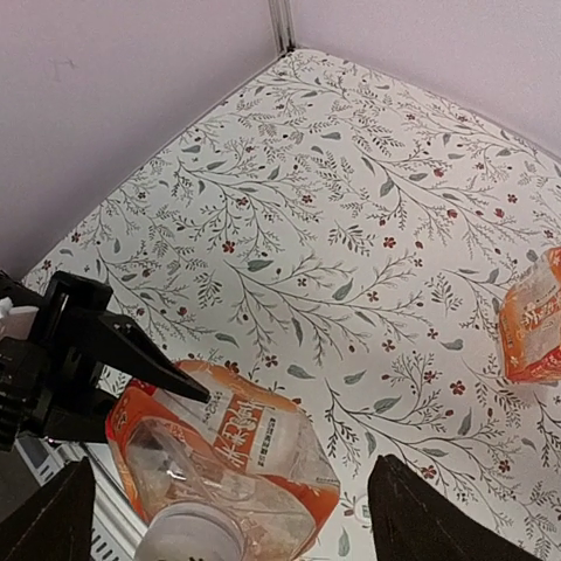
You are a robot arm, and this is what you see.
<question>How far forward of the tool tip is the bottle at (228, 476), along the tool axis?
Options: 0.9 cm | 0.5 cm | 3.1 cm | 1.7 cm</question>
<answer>3.1 cm</answer>
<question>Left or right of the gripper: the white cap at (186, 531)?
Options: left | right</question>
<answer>left</answer>
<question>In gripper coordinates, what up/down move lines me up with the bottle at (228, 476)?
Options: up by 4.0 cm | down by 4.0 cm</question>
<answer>down by 4.0 cm</answer>
